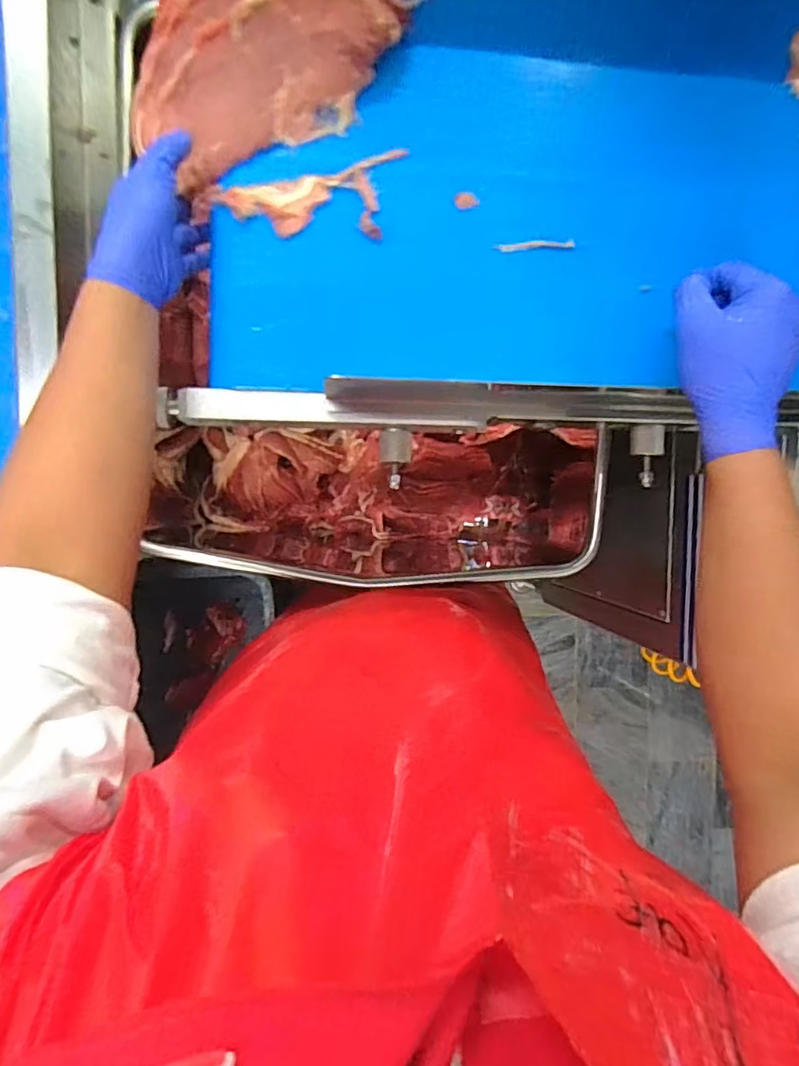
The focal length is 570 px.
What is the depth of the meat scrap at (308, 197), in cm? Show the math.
Edges: (211, 198), (408, 155)
Real size ≈ 17.0 cm
Size in pixels = √((408 - 211)² + (198 - 155)²) = 202 px
Depth = focal length × real size / size in pixels = 570 × 17.0 / 202 = 48.0 cm
